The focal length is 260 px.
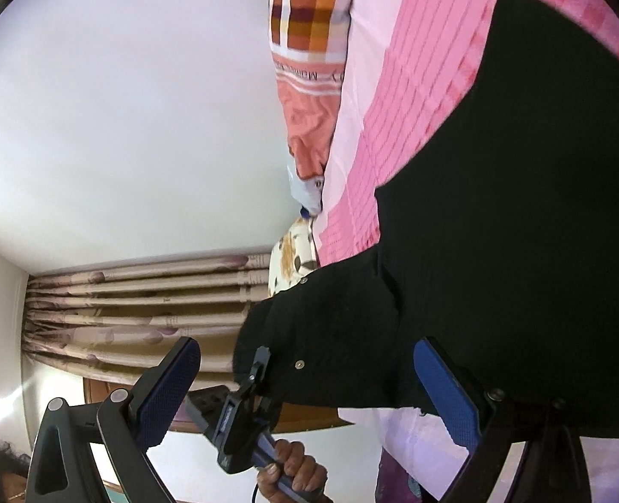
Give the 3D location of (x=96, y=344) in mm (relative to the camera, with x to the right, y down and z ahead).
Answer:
(-1295, 551, 1137)

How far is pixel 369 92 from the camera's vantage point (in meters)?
0.32

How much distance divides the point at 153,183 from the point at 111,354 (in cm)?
104.9

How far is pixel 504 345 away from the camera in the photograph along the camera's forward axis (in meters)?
0.12

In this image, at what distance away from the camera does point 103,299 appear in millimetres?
1202

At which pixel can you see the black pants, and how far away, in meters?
[522,229], 0.110 meters

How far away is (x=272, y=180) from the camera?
92.7cm

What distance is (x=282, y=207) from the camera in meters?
1.09

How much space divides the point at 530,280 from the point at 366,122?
12.73 inches

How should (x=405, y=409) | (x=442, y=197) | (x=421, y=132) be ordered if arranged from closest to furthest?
1. (x=442, y=197)
2. (x=421, y=132)
3. (x=405, y=409)

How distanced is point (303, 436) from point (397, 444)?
118.8 centimetres

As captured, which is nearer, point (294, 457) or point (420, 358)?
point (420, 358)

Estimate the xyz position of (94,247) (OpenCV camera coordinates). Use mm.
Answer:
(-1177, -40, 1092)

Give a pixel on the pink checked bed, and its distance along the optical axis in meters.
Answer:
(398, 114), 0.255 meters

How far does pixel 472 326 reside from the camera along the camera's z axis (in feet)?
0.52

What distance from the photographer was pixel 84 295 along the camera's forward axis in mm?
1206

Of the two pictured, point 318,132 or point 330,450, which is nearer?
point 318,132

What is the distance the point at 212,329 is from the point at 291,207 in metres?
0.73

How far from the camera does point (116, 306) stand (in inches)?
47.51
